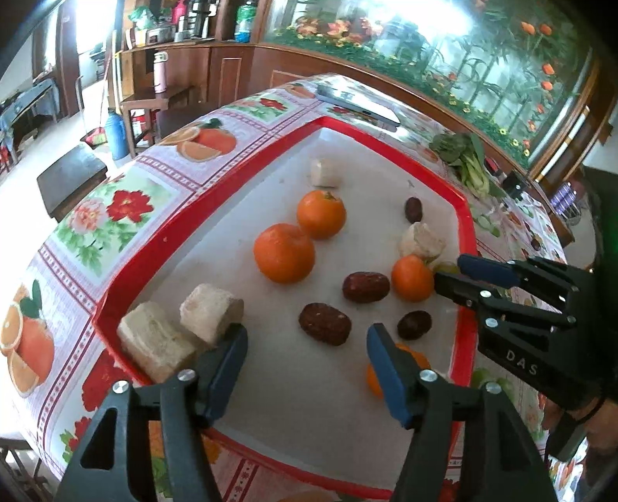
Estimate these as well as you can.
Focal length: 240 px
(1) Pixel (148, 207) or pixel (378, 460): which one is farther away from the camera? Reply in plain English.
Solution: Pixel (148, 207) is the more distant one.
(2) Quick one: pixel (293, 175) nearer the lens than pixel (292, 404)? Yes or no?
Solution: No.
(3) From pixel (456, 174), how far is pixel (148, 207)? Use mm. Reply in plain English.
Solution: Around 435 millimetres.
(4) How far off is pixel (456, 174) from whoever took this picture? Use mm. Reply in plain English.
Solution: About 344 millimetres from the camera.
